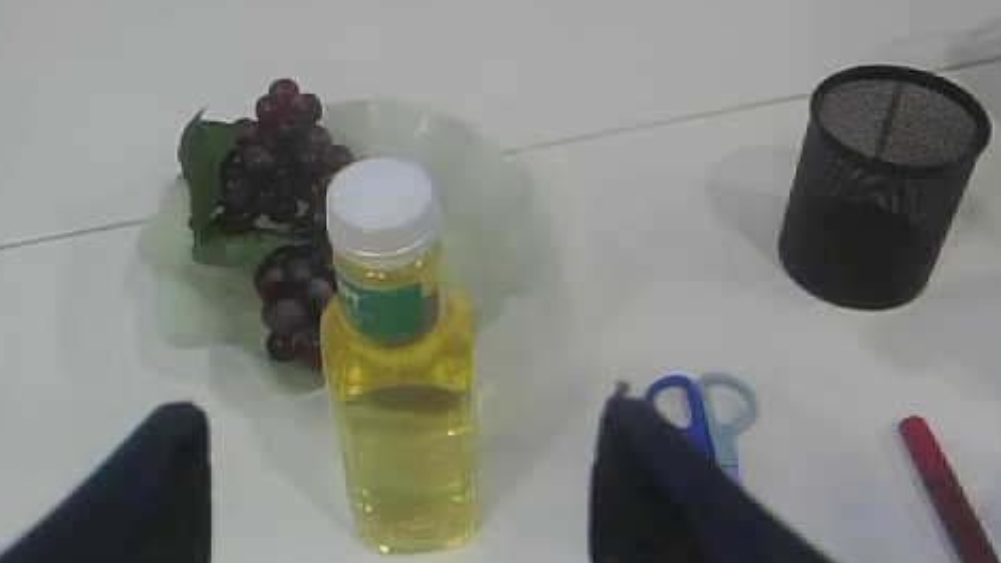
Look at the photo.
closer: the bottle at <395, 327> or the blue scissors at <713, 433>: bottle
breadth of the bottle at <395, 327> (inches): 2.3
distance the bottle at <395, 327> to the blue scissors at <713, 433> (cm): 21.4
